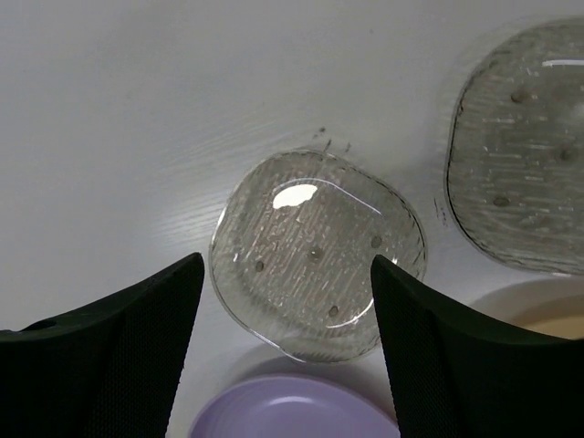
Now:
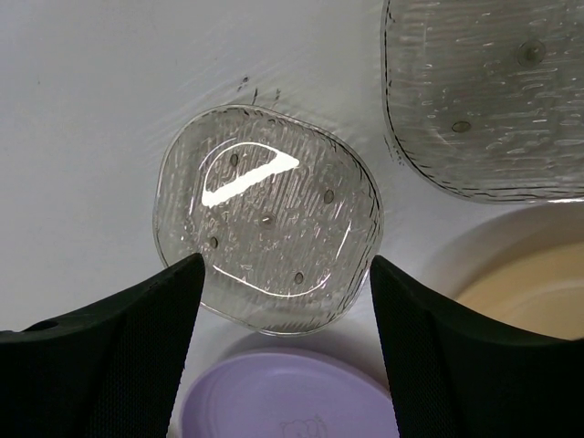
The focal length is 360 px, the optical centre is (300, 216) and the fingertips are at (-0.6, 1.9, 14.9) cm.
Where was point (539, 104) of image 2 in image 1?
[567, 195]
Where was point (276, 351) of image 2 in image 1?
[296, 377]
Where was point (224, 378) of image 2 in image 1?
[238, 400]
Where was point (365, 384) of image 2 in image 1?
[376, 413]
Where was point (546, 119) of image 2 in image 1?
[572, 208]
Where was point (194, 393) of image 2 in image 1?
[206, 413]
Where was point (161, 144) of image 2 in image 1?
[232, 171]
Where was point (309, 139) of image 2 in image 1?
[370, 188]
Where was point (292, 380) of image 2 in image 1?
[309, 409]
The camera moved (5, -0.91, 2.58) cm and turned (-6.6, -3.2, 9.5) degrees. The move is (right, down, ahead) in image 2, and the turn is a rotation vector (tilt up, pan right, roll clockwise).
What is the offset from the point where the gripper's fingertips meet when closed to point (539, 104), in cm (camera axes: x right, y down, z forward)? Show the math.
Match in image 1: (567, 195)
Lens distortion: small
With the camera's turn undone = (567, 195) rotated by (6.6, 3.2, -9.5) degrees = (594, 102)
Shift in x = 594 - 539 = 55 px
Pixels from centre = 594 - 300 = 294 px
Depth = (focal length * move right - pixels from centre * move ahead) / shift = (360 * 5 - 294 * 2.58) / 55 = (1800 - 758.52) / 55 = 1041.48 / 55 = 18.9 cm
Right of the camera ~ 12.8 cm
Down from the camera ~ -6.0 cm
Offset = (right, down, depth) - fingertips = (12.8, -6.0, 18.9) - (-0.6, 1.9, 14.9) = (13.4, -7.9, 4.0) cm
Would the fingertips close on that exact spot? no
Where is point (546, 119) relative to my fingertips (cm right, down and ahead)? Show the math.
Match in image 1: (572, 208)
Lens distortion: small
With the camera's turn undone = (572, 208) rotated by (6.6, 3.2, -9.5) degrees = (601, 115)
Shift in x = 601 - 546 = 55 px
Pixels from centre = 601 - 300 = 301 px
Depth = (focal length * move right - pixels from centre * move ahead) / shift = (360 * 5 - 301 * 2.58) / 55 = (1800 - 776.58) / 55 = 1023.42 / 55 = 18.6 cm
Right of the camera ~ 13.0 cm
Down from the camera ~ -5.0 cm
Offset = (right, down, depth) - fingertips = (13.0, -5.0, 18.6) - (-0.6, 1.9, 14.9) = (13.6, -6.9, 3.7) cm
Would the fingertips close on that exact spot? no
